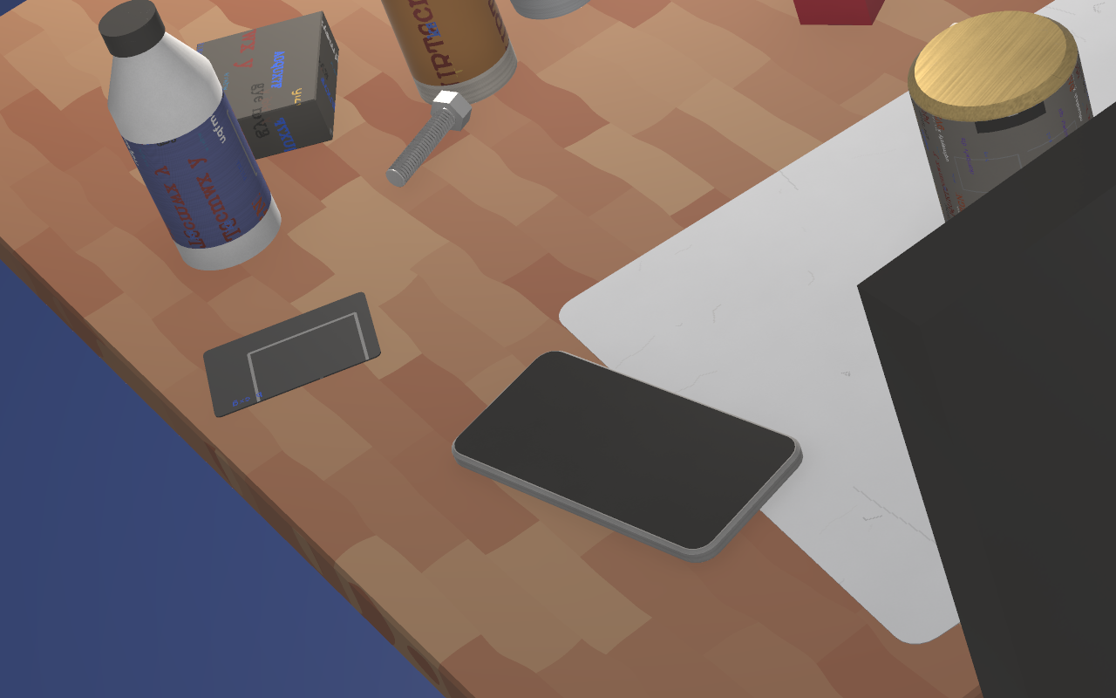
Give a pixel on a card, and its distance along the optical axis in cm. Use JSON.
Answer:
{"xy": [290, 354], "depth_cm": 144.3}

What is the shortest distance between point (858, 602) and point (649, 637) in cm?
8.9

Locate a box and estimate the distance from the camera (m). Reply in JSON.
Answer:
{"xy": [279, 82], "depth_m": 1.577}

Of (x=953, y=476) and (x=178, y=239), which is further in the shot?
(x=178, y=239)

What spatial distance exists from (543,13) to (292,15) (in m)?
0.17

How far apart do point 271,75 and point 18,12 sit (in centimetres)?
26.1

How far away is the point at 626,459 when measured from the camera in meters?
1.30

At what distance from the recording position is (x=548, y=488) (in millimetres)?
1303

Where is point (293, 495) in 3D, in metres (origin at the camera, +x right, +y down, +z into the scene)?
(-0.122, 0.068, 1.365)

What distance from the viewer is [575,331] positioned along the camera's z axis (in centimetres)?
139.2

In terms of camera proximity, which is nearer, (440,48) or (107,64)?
(440,48)

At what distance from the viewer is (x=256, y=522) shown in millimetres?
2409

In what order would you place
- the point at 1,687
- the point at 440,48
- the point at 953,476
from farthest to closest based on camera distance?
the point at 1,687 > the point at 440,48 > the point at 953,476

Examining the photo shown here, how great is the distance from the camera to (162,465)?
2501 mm

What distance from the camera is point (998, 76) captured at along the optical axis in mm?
1257

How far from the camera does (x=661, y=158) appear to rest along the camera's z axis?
58.01 inches

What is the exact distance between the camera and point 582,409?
133.5cm

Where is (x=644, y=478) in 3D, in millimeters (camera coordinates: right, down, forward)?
(38, 57, 1289)

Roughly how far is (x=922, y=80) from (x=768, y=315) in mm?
146
